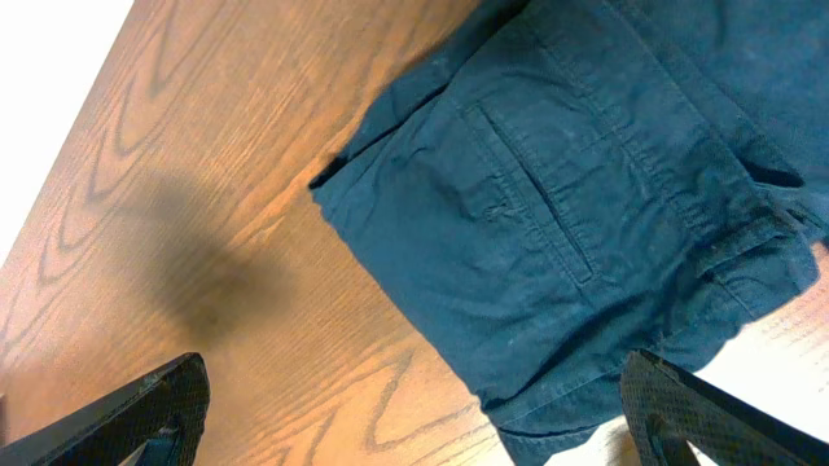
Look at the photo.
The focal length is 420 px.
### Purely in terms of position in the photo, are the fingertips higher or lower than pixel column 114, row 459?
Higher.

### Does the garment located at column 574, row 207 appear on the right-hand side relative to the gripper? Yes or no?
Yes.

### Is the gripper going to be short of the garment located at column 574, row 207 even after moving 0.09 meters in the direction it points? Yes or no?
Yes.

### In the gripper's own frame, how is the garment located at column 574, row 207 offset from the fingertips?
Right 0.101 meters; down 0.025 meters; forward 0.174 meters.

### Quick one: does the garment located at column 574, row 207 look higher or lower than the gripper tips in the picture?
Higher.

